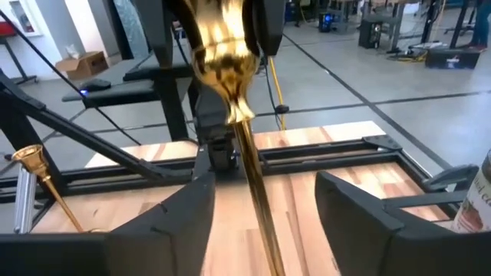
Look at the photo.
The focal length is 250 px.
### Bucketing x into two bins where bin 0 is the left half, which does the silvery cylinder @ (x=472, y=218) fall in, column 1 or column 0?
Column 1.

### For someone looking through this camera's viewfinder, is the brass holder @ (x=28, y=156) on their left or right?
Left.

